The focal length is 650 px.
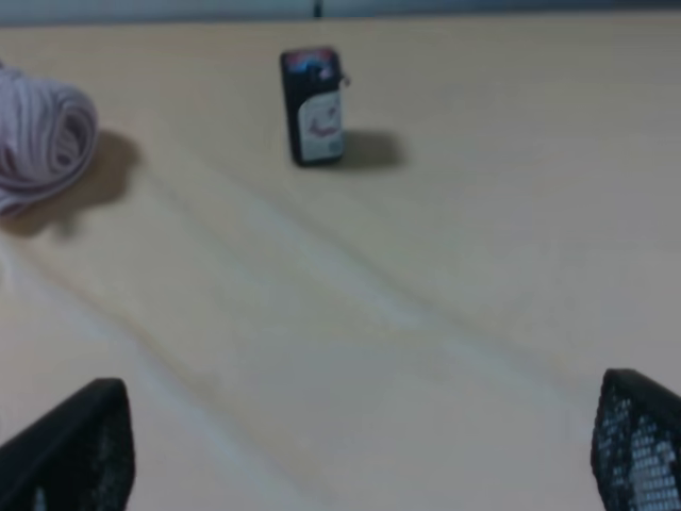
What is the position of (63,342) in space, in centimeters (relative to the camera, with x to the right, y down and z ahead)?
(-17.8, 5.5, 41.6)

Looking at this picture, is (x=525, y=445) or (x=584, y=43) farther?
(x=584, y=43)

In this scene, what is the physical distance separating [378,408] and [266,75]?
1.094ft

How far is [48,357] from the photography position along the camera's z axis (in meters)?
0.410

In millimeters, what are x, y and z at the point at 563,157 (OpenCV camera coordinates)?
(175, -79, 518)

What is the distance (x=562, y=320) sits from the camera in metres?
0.428

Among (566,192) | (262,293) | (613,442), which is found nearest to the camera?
(613,442)

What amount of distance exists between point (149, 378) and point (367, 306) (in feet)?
0.479

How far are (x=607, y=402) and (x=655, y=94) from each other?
1.755ft

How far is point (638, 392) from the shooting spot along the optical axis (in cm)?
10.5

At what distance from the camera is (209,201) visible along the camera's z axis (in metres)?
0.490

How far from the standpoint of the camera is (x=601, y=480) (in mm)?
109

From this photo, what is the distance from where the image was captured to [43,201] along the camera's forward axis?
0.489 m

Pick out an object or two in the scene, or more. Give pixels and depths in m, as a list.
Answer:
- small dark jar [314, 104]: 0.471 m

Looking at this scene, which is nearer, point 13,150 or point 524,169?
point 13,150

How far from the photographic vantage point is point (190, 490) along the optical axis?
14.27 inches

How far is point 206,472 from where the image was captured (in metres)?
0.369

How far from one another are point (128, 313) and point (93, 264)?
5.1cm
